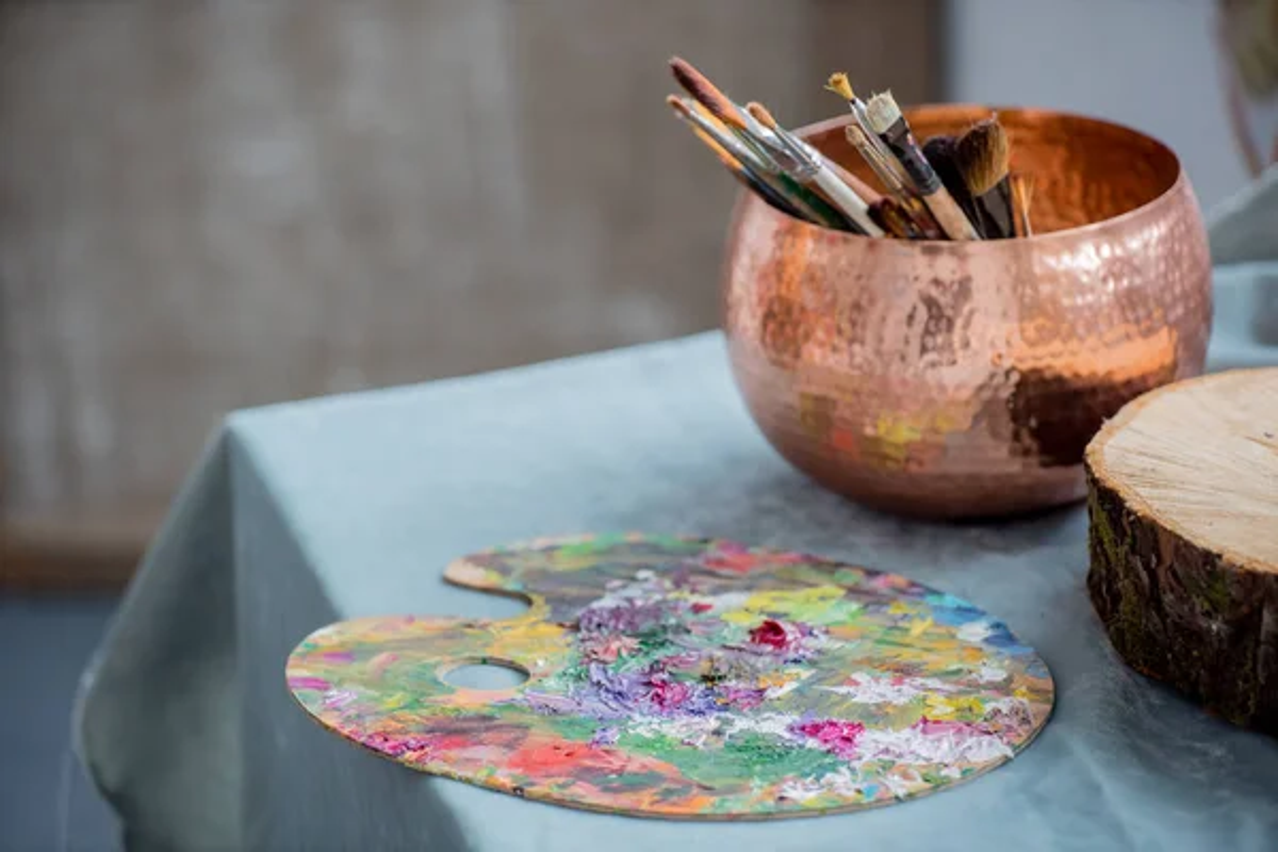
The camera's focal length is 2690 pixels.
Edge to edge, the copper bowl at (970, 324) spans 206 mm.
In camera coordinates, the paintbrush at (759, 143) has a depth of 1137 mm.
Taking its longest dimension, the wooden paint palette at (684, 682) measures about 298 mm.
Relative to the camera, the wooden paint palette at (684, 682) sits at a depth of 1057 mm.
The span of the bowl rim at (985, 243) along its longest direction is 195 mm.
By my estimate, the bowl rim at (985, 243) is 1118 mm from the camera.
